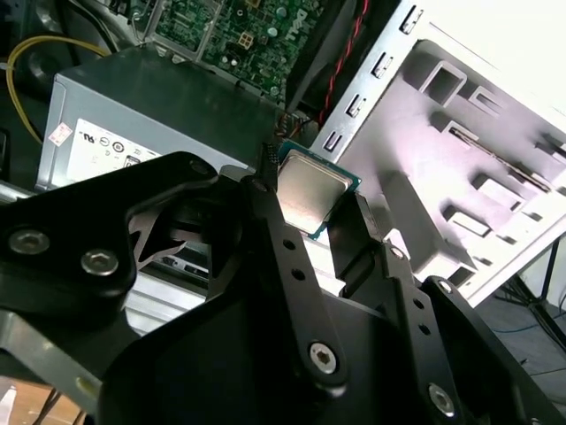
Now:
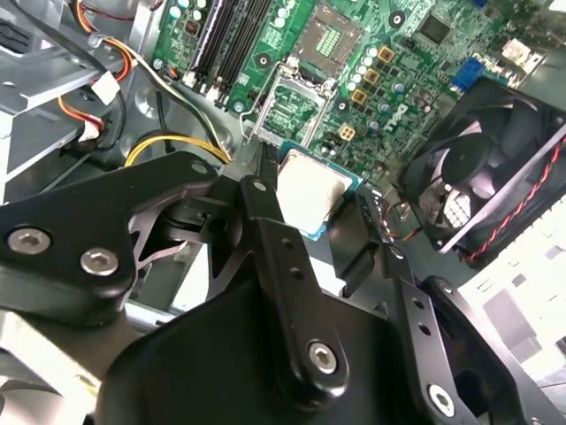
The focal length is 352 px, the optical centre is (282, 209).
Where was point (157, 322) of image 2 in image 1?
[19, 200]
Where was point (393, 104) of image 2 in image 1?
[292, 9]
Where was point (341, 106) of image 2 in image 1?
[239, 13]
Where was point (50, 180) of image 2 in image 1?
out of view
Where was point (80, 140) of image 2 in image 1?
out of view
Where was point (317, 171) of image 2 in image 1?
moved
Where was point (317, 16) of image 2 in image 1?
out of view
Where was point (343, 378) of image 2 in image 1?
on the gripper
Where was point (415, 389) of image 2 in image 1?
on the gripper
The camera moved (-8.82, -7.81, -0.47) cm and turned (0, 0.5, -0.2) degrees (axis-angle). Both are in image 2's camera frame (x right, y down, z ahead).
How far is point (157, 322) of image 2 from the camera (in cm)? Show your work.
Match in image 1: (19, 200)
Lens distortion: small
Corrected for the turn = (19, 200) rotated by (0, -0.5, 0.2) degrees = (14, 199)
Shift in x = 14 - 157 = -143 px
Pixels from centre = 14 - 282 = -268 px
Depth = (focal length * move right - pixels from centre * move ahead) / shift = (352 * (-8.82) - (-268) * (-0.47)) / (-143) = (-3104.64 - 125.96) / (-143) = -3230.6 / (-143) = 22.6 cm
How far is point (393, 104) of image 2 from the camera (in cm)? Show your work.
Match in image 1: (292, 9)
Lens distortion: small
Corrected for the turn = (292, 9) rotated by (0, -0.5, 0.2) degrees = (290, 9)
Shift in x = 290 - 393 = -103 px
Pixels from centre = 290 - 282 = 8 px
Depth = (focal length * move right - pixels from centre * move ahead) / shift = (352 * (-8.82) - 8 * (-0.47)) / (-103) = (-3104.64 - (-3.76)) / (-103) = -3100.88 / (-103) = 30.1 cm
